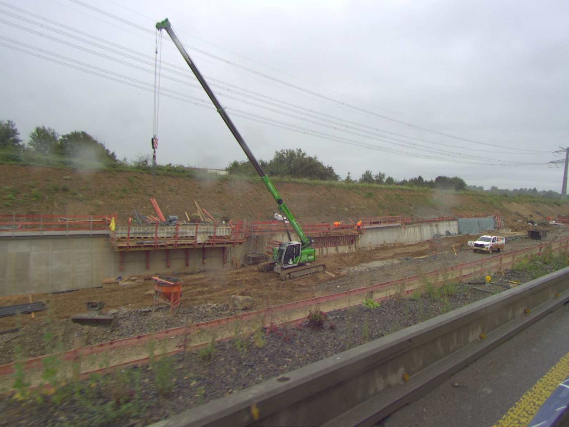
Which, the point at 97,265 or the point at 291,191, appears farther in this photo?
the point at 291,191

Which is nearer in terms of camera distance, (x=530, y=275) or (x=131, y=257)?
(x=530, y=275)

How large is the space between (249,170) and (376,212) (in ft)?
68.9

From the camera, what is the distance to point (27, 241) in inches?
1006

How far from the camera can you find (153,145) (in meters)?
22.0

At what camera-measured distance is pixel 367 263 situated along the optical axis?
33.7 metres

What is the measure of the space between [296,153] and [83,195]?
5214 centimetres

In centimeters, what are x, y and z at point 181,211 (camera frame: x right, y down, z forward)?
(-1056, -15, 3641)

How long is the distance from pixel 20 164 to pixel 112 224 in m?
14.5

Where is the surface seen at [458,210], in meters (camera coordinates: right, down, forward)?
(36.36, -0.66, 73.51)

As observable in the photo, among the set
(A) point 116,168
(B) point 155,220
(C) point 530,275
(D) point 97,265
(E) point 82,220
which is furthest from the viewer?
(A) point 116,168

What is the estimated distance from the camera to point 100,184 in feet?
117

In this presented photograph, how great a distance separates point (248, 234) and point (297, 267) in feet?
32.2

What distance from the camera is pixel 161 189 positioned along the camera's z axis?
128ft

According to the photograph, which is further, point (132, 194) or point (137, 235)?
point (132, 194)

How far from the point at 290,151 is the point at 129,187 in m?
41.2

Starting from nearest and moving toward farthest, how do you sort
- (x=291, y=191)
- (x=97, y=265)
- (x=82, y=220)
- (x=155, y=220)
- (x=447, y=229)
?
(x=97, y=265), (x=82, y=220), (x=155, y=220), (x=291, y=191), (x=447, y=229)

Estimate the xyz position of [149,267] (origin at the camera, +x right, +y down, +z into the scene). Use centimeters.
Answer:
(-1144, 441, 3011)

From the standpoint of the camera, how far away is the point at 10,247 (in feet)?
81.9

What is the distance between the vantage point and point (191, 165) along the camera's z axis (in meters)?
46.7

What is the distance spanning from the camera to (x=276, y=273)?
28597 millimetres

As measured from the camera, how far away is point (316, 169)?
2775 inches

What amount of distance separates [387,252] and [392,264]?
6.93 meters
